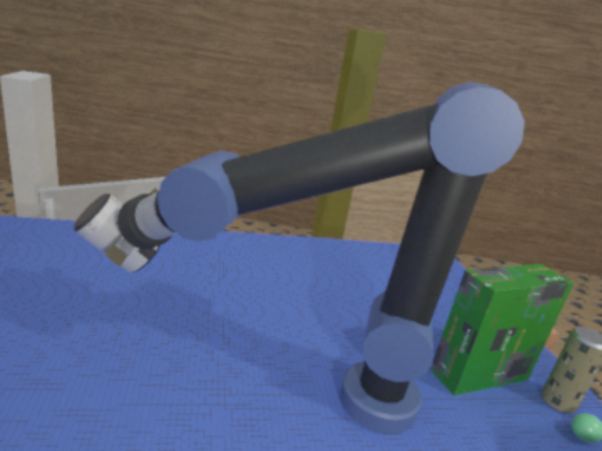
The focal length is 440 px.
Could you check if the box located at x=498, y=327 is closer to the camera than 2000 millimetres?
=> yes
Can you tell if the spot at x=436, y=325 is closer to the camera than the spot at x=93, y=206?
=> no
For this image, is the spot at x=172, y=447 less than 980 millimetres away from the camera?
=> yes
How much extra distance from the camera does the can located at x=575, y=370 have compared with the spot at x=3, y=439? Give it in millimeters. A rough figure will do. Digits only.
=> 168
